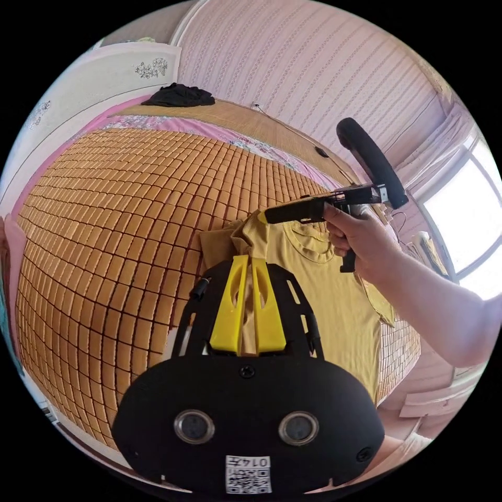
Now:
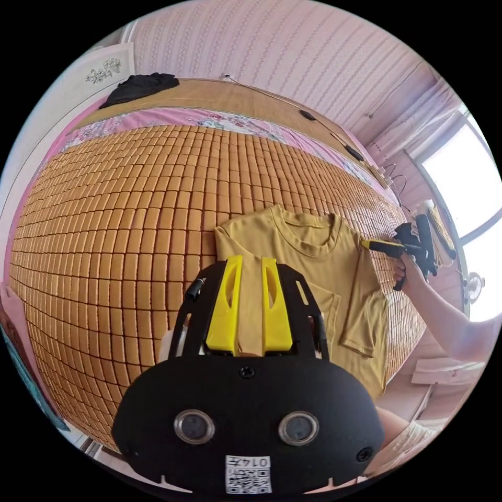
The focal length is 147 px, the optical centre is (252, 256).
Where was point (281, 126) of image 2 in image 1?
[297, 158]
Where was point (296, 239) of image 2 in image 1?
[299, 244]
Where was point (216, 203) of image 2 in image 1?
[238, 203]
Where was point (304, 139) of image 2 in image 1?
[315, 172]
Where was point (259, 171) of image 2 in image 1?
[274, 189]
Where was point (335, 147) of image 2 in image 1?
[342, 182]
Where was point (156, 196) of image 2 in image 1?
[190, 186]
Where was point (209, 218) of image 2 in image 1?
[231, 212]
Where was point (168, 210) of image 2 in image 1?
[200, 198]
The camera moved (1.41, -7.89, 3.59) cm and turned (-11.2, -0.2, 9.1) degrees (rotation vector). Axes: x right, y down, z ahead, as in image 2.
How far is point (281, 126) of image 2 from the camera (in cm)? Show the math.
Same point in image 1: (297, 158)
Lens distortion: too large to triangulate
Depth by eye ≈ 50.7 cm
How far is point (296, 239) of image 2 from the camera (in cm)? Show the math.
Same point in image 1: (299, 244)
Lens distortion: small
Corrected for the turn = (299, 244) rotated by (11.2, 0.2, -9.1) degrees = (297, 207)
Parallax in y = 207 - 239 = -32 px
Pixels from centre = 207 - 256 = -49 px
Depth = (focal length · move down - pixels from centre · move ahead) / parallax = (147 · (-7.89) - (-49) · 3.59) / (-32) = (-1159.83 - (-175.91)) / (-32) = -983.92 / (-32) = 30.7 cm
